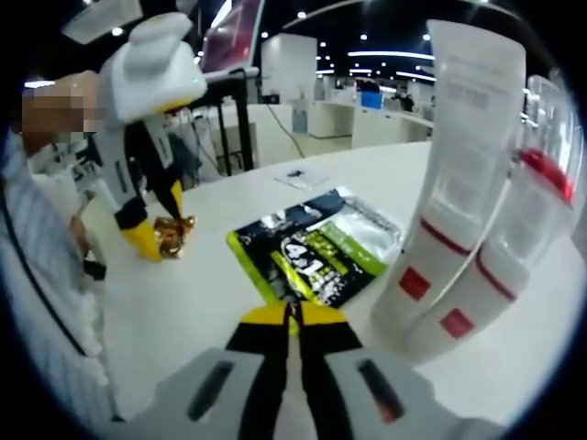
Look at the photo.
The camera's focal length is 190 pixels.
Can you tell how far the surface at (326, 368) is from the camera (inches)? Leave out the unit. 2.0
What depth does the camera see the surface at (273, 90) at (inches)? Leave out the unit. 131.1
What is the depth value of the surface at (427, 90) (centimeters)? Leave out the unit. 310.4
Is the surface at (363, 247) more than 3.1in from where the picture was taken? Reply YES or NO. YES.
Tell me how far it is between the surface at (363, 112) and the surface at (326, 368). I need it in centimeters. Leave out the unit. 286.1
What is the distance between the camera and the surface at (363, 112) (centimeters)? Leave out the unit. 226.4
